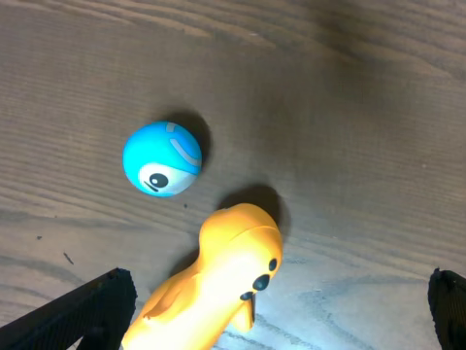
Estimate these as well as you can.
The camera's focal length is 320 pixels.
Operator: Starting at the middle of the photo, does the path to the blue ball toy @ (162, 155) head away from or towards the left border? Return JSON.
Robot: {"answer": "towards"}
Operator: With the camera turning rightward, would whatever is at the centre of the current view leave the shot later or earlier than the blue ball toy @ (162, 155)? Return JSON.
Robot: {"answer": "later"}
